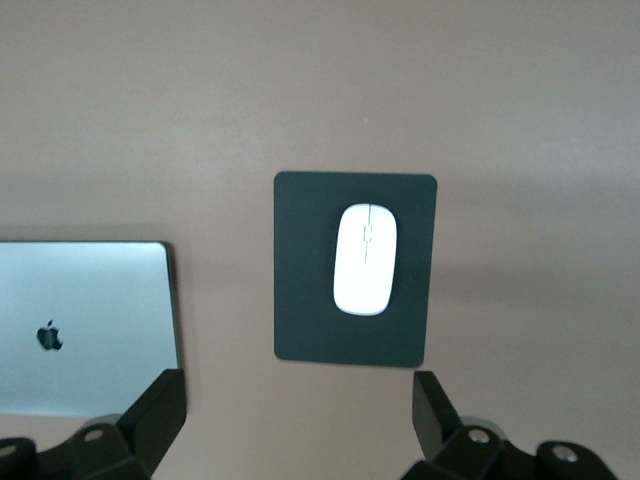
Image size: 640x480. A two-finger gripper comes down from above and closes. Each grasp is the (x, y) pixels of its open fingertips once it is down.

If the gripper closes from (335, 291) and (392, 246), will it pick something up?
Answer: No

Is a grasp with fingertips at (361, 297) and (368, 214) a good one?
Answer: No

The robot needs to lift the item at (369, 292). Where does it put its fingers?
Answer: [[326, 255], [402, 262]]

